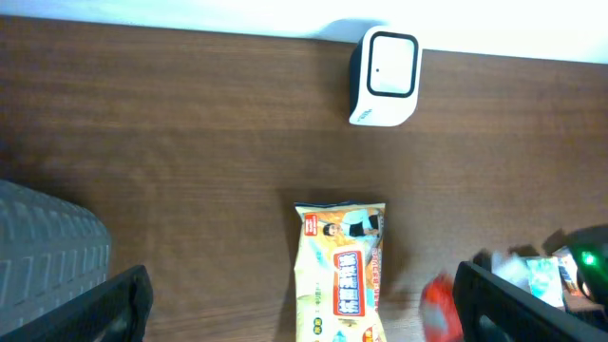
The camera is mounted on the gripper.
Please report the distance between the lens and the spot at (313,199).
1: 92 cm
2: 45 cm
Answer: 2: 45 cm
What's the 3D distance the spot at (313,199) to the spot at (135,59)?
1: 54 cm
2: 32 cm
Answer: 2: 32 cm
The spot at (560,255) — depth?
1: 17 cm
2: 29 cm
3: 50 cm
Answer: 3: 50 cm
Along the viewing direction, how far away is the spot at (255,244)?
1: 43 cm
2: 4 cm
3: 9 cm
4: 20 cm
Answer: 1: 43 cm
What depth would a depth sensor at the camera report for the spot at (135,59)?
1: 82 cm
2: 43 cm
3: 154 cm
Answer: 2: 43 cm
